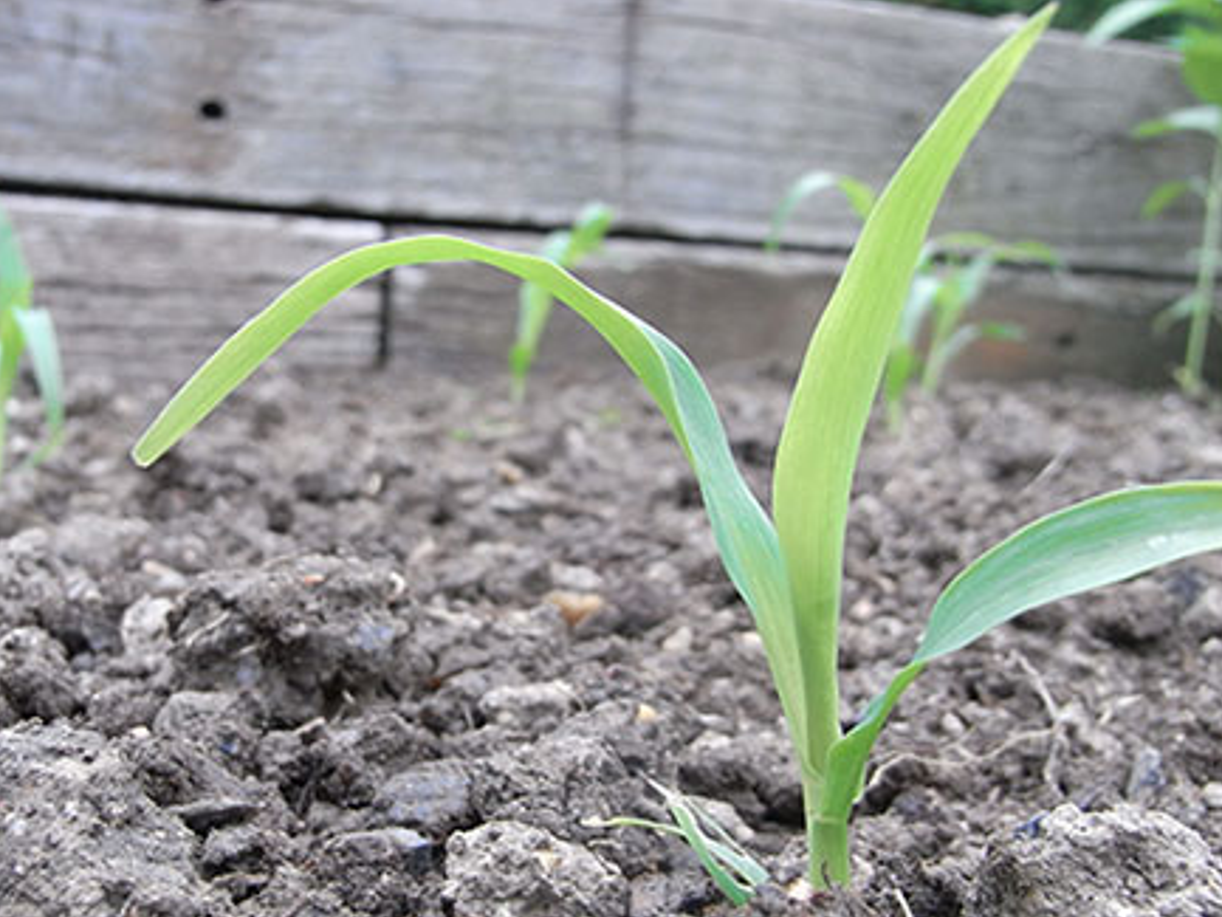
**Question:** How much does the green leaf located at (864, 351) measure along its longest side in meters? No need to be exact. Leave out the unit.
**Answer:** 0.10

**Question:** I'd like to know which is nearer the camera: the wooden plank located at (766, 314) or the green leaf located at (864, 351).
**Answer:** green leaf

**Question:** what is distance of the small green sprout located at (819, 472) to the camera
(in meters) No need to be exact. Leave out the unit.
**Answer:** 0.22

